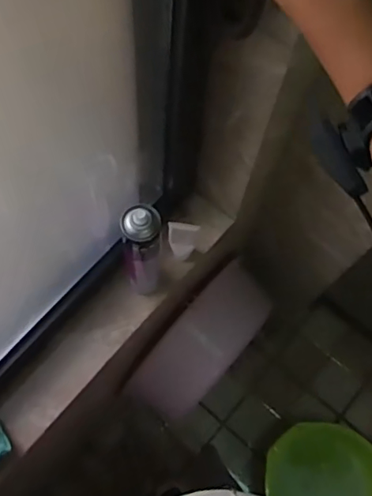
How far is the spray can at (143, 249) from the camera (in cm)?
91.9
